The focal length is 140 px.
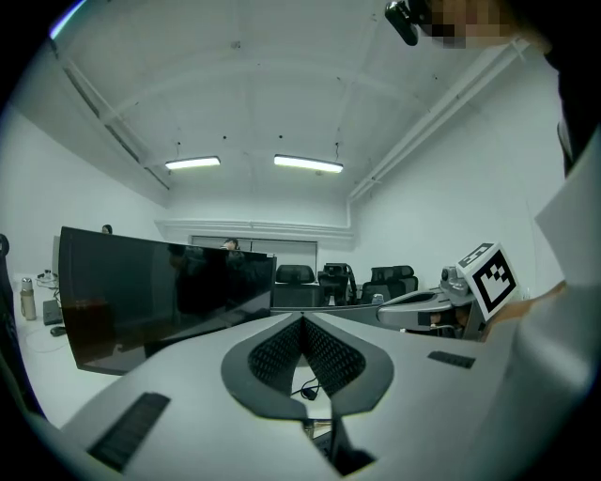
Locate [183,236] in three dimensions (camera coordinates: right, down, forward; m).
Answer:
(-3.175, -0.182, 3.299)

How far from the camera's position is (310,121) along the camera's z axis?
6.378 feet

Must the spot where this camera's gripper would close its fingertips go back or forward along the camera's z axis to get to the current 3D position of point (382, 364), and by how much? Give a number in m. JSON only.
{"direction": "back", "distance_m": 0.056}

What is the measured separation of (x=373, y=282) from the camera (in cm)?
130.3

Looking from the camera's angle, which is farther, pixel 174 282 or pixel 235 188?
pixel 235 188

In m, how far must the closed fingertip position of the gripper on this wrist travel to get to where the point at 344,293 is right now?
2.449

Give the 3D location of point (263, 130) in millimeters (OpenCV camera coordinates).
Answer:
(-627, -2011, 2103)

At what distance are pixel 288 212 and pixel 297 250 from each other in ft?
3.361

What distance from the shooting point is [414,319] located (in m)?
0.140

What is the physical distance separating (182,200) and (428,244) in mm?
5598

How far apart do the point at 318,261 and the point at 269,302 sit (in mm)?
3341

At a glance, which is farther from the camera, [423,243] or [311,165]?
[311,165]

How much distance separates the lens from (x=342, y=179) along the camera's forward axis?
3.314 m

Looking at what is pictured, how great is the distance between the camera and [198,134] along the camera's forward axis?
78.22 inches

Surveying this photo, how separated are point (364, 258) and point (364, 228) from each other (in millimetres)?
757

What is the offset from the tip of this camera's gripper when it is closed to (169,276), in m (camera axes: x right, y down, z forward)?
(-0.313, 0.027, 0.153)

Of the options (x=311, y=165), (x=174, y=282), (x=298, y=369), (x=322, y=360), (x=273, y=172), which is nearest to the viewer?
(x=322, y=360)

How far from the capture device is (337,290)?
228.0cm

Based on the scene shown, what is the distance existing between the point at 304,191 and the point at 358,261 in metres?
2.372

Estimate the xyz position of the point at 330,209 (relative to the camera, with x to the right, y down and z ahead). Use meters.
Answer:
(0.849, -0.915, 3.730)

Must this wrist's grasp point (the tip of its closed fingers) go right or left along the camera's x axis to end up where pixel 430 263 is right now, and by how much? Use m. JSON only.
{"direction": "right", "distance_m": 1.854}

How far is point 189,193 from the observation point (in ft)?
11.011

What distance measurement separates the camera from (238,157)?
106.45 inches

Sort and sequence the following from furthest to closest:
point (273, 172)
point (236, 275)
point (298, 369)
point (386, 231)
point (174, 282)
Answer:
point (273, 172), point (386, 231), point (298, 369), point (236, 275), point (174, 282)

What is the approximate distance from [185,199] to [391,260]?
5.294 metres

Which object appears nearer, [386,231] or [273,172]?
[386,231]

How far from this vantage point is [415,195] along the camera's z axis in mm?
1841
